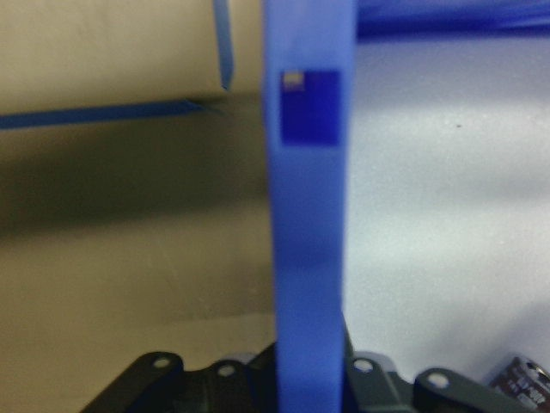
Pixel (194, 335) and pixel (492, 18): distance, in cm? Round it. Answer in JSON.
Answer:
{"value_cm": 32}
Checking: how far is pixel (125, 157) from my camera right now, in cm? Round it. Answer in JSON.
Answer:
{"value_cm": 28}
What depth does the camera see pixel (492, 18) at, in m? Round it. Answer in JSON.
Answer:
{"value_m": 0.26}
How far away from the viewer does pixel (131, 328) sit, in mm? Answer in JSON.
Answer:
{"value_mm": 319}
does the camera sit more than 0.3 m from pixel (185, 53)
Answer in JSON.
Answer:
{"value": false}
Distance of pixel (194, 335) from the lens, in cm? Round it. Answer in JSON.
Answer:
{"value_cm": 33}
